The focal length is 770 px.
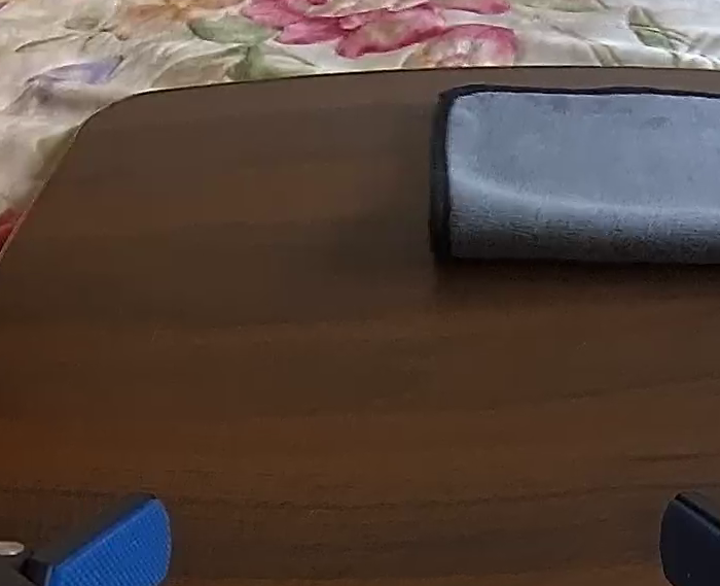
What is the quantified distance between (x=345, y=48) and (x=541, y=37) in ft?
0.542

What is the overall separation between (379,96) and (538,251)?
0.680 feet

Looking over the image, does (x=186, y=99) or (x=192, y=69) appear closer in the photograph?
(x=186, y=99)

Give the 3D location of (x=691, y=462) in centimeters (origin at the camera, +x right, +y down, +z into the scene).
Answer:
(12.7, 6.5, 27.1)

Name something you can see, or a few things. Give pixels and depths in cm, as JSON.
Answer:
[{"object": "grey towel", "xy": [671, 177], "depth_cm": 39.8}, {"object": "dark wooden tabletop", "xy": [414, 414], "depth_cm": 30.6}]

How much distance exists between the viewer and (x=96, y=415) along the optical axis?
320 millimetres

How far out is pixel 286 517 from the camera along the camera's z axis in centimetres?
27.4

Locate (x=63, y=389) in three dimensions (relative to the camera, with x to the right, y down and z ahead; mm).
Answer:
(-138, 43, 335)

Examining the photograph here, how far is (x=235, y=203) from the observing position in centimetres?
43.2

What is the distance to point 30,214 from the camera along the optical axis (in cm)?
45.1

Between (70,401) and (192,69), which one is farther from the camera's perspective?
(192,69)

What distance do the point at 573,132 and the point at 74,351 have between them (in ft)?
1.003

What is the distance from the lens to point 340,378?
12.77 inches

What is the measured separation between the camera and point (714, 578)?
10.8 centimetres

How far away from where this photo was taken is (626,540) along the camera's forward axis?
0.251 m

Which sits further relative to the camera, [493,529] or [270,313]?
[270,313]

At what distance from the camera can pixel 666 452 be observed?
276mm

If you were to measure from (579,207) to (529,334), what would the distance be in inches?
2.92
